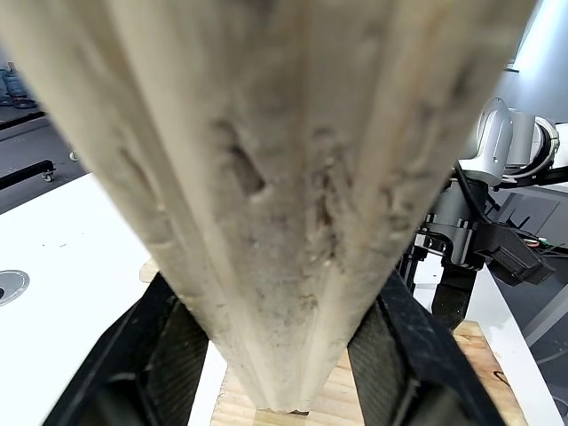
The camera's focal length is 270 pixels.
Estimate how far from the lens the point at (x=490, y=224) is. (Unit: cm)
20.2 cm

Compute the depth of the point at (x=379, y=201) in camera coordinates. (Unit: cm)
4.6 cm

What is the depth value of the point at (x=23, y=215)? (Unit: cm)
36.1 cm

